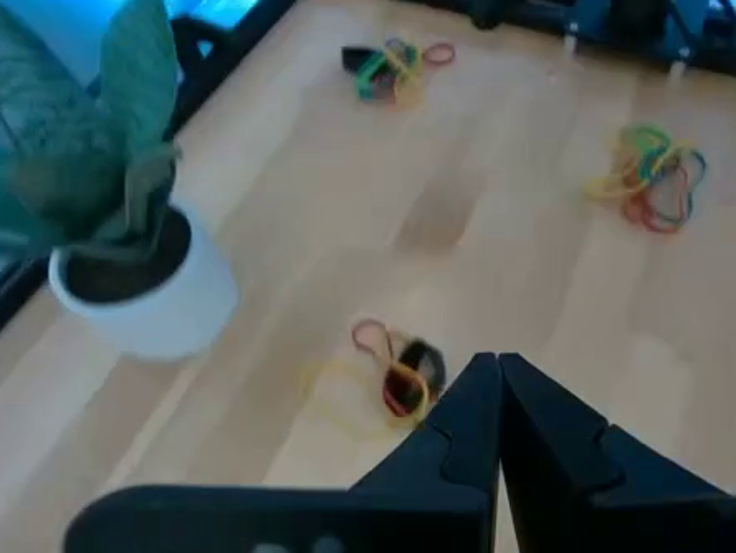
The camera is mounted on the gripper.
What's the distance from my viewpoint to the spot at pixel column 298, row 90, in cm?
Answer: It's 53.8 cm away.
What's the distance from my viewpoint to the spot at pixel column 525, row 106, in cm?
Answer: It's 49.2 cm away.
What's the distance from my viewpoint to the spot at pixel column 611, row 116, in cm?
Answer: It's 47.2 cm away.
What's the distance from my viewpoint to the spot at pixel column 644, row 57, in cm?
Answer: It's 50.7 cm away.
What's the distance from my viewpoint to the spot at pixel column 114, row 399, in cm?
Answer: It's 39.0 cm away.
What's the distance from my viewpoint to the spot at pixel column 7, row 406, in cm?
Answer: It's 39.8 cm away.
